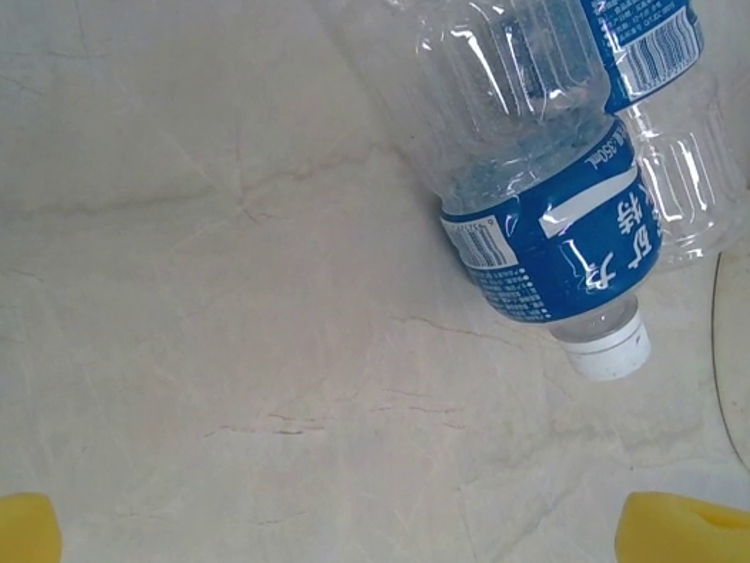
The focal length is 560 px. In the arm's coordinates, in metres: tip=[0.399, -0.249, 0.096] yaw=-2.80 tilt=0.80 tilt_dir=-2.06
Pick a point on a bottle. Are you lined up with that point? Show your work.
Bottle: at (478, 60)
Where the gripper would land if it went straight down: (173, 453)
Gap right in the image ≈ 0.064 m
Gap up in the image ≈ 0.106 m
Image right, in the arm's axes = (cos(yaw), sin(yaw)) = (cos(-2.80), sin(-2.80)) = (-0.942, -0.335)
Image up, in the arm's axes = (-sin(yaw), cos(yaw)) = (0.335, -0.942)
Move = gap right · image right + gap up · image up = 0.064 · (-0.942, -0.335) + 0.106 · (0.335, -0.942) = (-0.025, -0.121) m
Goal = tip + move = (0.399, -0.249) + (-0.025, -0.121) = (0.374, -0.370) m
Length of the move = √((-0.025)² + (-0.121)²) = 0.124 m
Lined up (within 0.02 m)? 0.124 ≥ 0.02, so no
